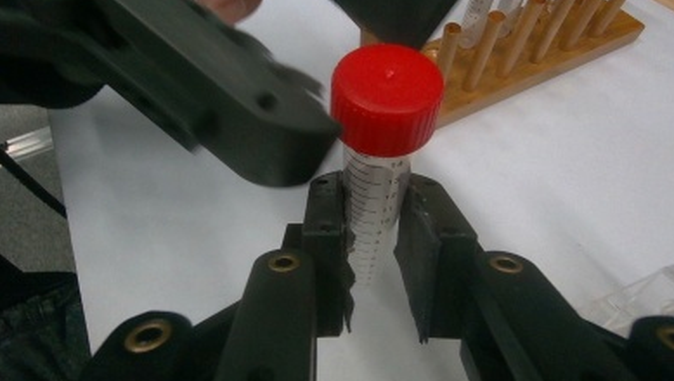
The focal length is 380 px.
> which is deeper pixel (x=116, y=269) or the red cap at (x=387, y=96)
My answer is pixel (x=116, y=269).
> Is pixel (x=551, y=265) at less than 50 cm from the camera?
Yes
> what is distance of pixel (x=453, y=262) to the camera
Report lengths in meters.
Somewhere near 0.073 m.
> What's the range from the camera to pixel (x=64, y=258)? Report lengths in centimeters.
Roughly 94.3 cm from the viewpoint.
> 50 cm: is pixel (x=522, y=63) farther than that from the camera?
No
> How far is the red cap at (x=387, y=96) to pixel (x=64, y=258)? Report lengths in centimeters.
Roughly 114.2 cm in a straight line.
